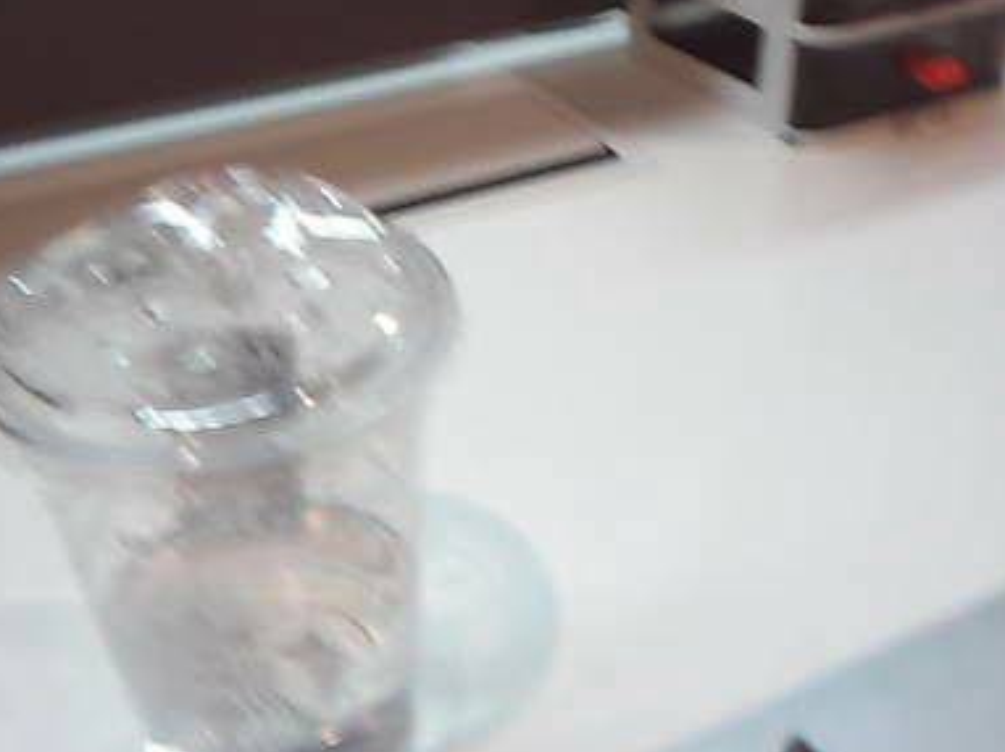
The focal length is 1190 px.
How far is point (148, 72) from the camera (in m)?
0.589
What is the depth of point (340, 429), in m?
0.202
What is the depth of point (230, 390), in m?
0.208
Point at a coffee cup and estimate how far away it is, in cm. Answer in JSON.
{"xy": [224, 521], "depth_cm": 20.9}
